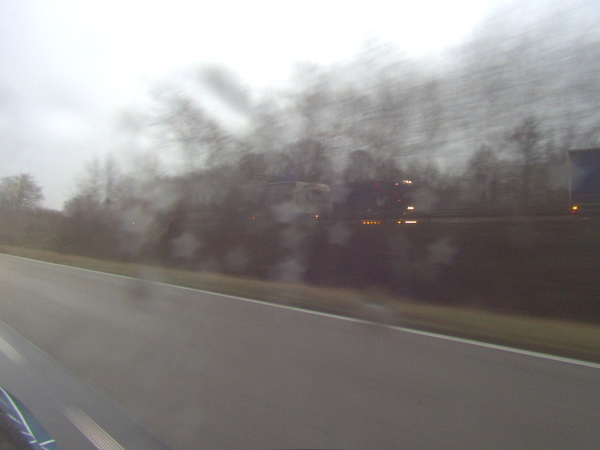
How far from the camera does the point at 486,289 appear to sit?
9.46 m

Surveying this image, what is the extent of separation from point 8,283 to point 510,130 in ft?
47.0

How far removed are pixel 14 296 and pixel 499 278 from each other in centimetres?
1130

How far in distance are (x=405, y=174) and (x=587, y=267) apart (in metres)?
5.27

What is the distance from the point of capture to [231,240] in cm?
1575

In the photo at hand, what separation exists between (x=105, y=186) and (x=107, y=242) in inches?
214

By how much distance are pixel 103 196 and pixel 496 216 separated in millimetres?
29243

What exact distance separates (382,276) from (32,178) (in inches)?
2917

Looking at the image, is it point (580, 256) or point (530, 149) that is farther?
point (530, 149)

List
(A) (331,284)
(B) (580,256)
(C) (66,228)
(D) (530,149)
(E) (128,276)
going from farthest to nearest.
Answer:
(C) (66,228) > (A) (331,284) > (E) (128,276) > (D) (530,149) > (B) (580,256)

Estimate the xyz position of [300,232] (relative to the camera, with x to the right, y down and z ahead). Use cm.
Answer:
(4, 24, 1278)

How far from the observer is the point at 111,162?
95.3 feet

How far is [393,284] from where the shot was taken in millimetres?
10333

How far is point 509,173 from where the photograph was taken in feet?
31.3

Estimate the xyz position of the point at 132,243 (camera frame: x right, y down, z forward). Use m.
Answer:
(-10.15, 1.12, 23.21)

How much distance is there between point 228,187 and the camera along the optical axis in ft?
58.3

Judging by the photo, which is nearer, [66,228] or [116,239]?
[116,239]

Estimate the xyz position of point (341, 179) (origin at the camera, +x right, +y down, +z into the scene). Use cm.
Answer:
(149, -158, 1321)

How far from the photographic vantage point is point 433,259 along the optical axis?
10.4 metres

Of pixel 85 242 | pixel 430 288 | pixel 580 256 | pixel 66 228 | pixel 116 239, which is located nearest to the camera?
pixel 580 256

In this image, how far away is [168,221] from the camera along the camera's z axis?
19455mm

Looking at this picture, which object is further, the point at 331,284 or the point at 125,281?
the point at 331,284

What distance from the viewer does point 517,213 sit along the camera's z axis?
28.0 feet
